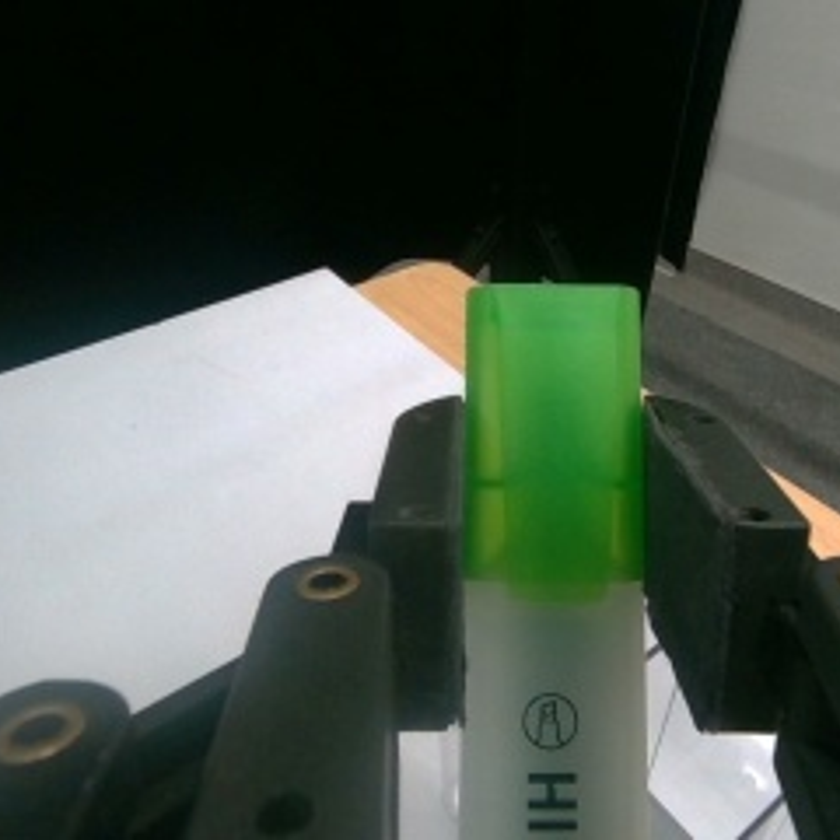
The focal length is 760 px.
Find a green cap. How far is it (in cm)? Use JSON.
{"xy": [551, 334], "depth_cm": 9.6}
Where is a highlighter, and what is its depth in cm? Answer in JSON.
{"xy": [586, 596], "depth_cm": 9.0}
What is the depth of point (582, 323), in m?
0.097
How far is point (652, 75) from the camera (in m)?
1.210
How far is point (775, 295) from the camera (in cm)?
177.2
